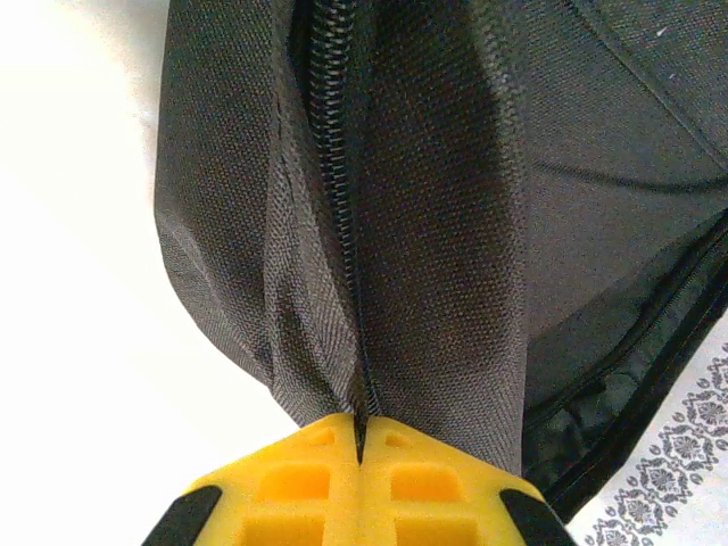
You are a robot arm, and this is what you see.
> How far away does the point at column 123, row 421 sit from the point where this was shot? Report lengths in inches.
Maybe 8.1 inches.
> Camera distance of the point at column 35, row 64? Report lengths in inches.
The point at column 35, row 64 sits about 5.3 inches away.
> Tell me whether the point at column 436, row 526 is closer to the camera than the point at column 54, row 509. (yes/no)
Yes.
